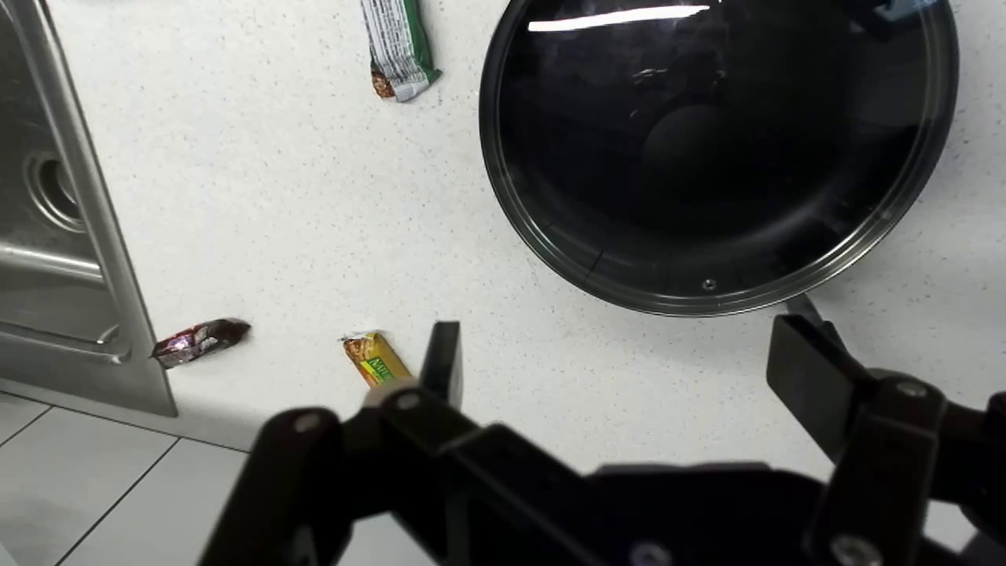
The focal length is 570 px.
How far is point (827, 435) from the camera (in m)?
0.131
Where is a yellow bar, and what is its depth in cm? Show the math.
Pixel: (377, 358)
Opposite edges: (359, 371), (392, 348)
Size in the image = √((392 - 359)² + (371 - 348)²) = 40 px
Actual size ≈ 4.2 cm
Distance from the camera = focal length × actual size / size in the image = 570 × 4.2 / 40 = 59.9 cm
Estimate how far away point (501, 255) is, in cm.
51.4
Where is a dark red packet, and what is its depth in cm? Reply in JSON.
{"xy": [200, 342], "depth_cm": 62.7}
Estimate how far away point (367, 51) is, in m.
0.448
